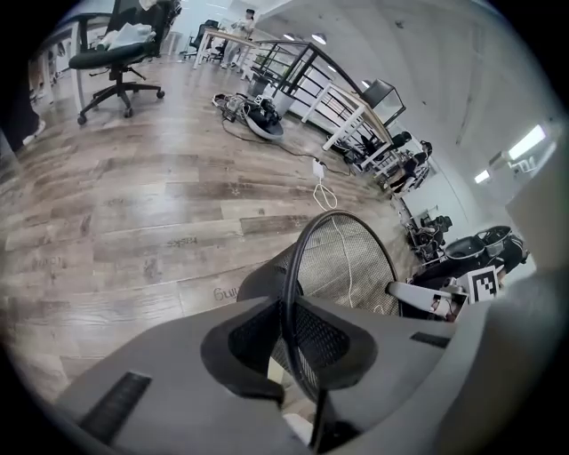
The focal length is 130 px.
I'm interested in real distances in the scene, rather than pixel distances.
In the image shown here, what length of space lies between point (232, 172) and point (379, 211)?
198.2cm

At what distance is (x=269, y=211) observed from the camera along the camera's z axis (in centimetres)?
65.4

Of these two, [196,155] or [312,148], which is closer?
[196,155]

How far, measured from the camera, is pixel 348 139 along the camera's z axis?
247.5 cm

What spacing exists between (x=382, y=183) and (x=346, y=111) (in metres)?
2.012

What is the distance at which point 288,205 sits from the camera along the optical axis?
73.9 centimetres

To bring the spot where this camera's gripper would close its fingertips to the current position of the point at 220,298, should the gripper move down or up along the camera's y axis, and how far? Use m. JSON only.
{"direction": "down", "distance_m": 0.175}

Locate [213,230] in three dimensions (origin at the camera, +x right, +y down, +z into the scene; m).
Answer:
(-0.271, 0.008, 0.472)

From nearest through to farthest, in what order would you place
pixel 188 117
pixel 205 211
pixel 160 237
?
pixel 160 237
pixel 205 211
pixel 188 117

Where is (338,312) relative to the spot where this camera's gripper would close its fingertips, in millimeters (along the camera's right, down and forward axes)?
(25, -1, -37)

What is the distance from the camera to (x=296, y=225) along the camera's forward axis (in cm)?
70.5

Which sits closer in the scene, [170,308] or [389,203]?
[170,308]

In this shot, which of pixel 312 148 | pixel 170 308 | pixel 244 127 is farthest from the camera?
pixel 312 148

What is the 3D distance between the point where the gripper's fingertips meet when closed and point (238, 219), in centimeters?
48.9

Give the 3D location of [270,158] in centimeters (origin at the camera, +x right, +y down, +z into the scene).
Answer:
(-10.2, -48.3, 85.9)

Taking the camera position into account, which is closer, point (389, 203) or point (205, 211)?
point (205, 211)

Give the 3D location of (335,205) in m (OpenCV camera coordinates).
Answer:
(0.402, -0.184, 1.029)

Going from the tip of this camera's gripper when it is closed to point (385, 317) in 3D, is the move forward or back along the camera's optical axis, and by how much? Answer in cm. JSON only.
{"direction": "back", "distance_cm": 5.4}

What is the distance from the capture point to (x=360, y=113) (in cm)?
111.6

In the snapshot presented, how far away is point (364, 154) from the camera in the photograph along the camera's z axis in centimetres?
254.2

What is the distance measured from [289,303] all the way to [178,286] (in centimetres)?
42.7

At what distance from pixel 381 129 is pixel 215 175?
2186 millimetres

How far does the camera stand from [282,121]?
1.354 m

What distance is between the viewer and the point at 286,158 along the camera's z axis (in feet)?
3.167

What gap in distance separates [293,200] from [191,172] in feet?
1.822

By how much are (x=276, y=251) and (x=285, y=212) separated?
9.05 inches

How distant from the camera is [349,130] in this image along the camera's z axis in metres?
2.328
